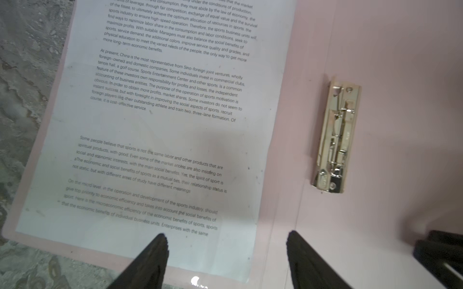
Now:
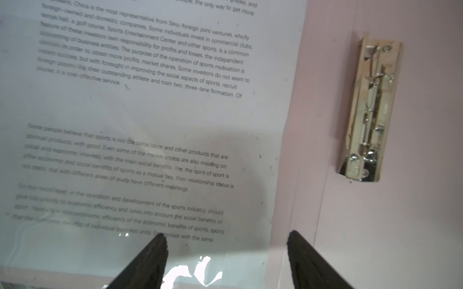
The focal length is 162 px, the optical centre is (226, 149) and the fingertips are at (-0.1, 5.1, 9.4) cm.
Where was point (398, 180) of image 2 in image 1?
[357, 192]
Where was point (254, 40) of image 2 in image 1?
[247, 79]
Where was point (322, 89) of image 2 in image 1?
[299, 117]
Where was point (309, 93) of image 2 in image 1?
[290, 119]
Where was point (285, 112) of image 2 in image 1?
[270, 133]
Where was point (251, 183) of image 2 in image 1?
[241, 189]
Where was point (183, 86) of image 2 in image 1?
[191, 112]
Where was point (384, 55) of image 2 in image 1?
[347, 94]
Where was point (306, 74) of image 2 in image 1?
[288, 104]
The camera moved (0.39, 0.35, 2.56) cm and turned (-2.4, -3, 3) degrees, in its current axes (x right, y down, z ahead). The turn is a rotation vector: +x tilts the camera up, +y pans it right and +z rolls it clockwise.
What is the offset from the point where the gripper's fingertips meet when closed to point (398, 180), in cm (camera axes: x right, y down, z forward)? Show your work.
Match in image 1: (357, 192)
Lens distortion: small
Corrected for the turn = (357, 192) rotated by (2.4, 3, -3) degrees = (372, 179)
Parallax in x = 372 - 398 = -26 px
Pixels from centre = 372 - 226 = 146 px
Depth = (focal length * move right - pixels from centre * move ahead) / parallax = (162 * 0.39 - 146 * 2.56) / (-26) = (63.18 - 373.76) / (-26) = -310.58 / (-26) = 11.9 cm
Right of the camera = (x - centre x) * depth / focal length = (398 - 226) * 11.9 / 162 = 12.6 cm
Down from the camera = (y - centre y) * depth / focal length = (180 - 149) * 11.9 / 162 = 2.3 cm
Offset = (right, down, depth) - fingertips = (12.6, 2.3, 11.9) - (-0.1, 5.1, 9.4) = (12.7, -2.8, 2.5) cm
If I closed now, would that point be between the fingertips? no
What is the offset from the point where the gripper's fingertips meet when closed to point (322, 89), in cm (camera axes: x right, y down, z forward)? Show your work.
Match in image 1: (299, 117)
Lens distortion: small, but non-square pixels can throw off triangulation
Depth by eye: about 12.0 cm
Right of the camera: about 7.1 cm
Down from the camera: about -4.1 cm
Offset = (right, down, depth) - fingertips = (7.1, -4.1, 12.0) - (-0.1, 5.1, 9.4) = (7.2, -9.2, 2.6) cm
If I closed now, would that point be between the fingertips? no
